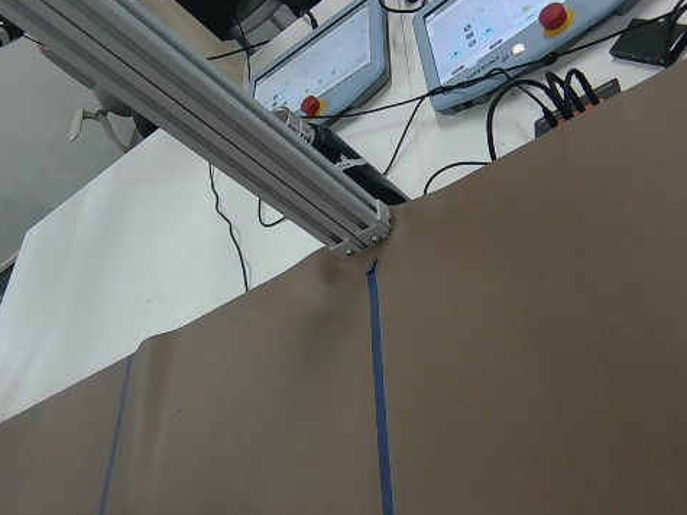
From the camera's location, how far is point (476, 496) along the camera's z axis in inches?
18.49

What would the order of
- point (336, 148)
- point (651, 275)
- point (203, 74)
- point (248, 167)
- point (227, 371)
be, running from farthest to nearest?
point (227, 371), point (336, 148), point (248, 167), point (203, 74), point (651, 275)

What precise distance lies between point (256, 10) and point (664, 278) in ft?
4.25

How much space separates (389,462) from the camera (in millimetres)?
531

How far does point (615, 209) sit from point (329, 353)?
0.28 meters

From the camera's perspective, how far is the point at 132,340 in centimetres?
111.1

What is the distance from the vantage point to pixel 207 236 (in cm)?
110.9

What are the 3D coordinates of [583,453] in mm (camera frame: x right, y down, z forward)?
(155, 127, 435)

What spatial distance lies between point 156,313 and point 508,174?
703mm

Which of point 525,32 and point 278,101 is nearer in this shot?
point 525,32

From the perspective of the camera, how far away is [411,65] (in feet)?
3.10

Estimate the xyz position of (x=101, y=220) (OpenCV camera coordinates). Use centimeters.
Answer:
(-51.8, -7.9, 143.5)

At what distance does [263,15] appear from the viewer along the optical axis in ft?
5.08

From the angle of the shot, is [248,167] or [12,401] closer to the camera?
[248,167]

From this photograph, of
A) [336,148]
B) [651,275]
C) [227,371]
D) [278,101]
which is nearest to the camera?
[651,275]

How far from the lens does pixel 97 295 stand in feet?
4.19

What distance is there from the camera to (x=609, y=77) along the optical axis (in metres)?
0.70

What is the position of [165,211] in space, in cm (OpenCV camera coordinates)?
(-33.4, -8.6, 125.6)

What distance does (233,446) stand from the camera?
663 mm

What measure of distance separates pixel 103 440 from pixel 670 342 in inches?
26.18

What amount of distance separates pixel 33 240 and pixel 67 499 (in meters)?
1.01

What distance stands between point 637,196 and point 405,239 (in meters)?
0.21

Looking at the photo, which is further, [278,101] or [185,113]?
[278,101]
